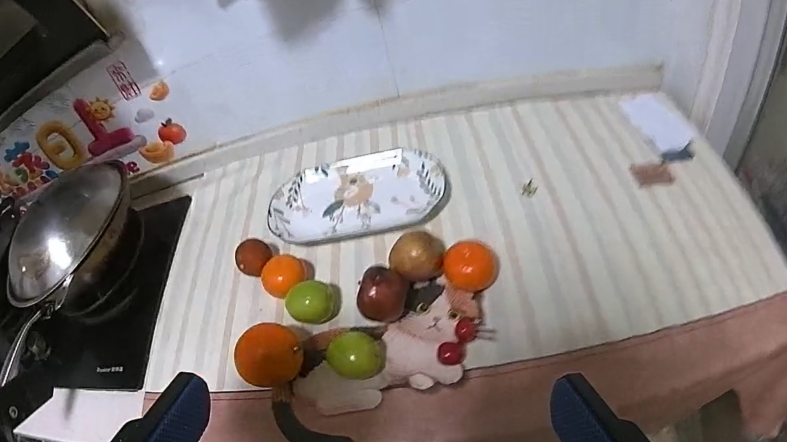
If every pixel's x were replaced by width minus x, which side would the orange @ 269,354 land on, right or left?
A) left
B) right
B
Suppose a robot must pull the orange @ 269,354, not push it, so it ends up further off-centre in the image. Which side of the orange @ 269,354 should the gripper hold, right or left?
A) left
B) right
A
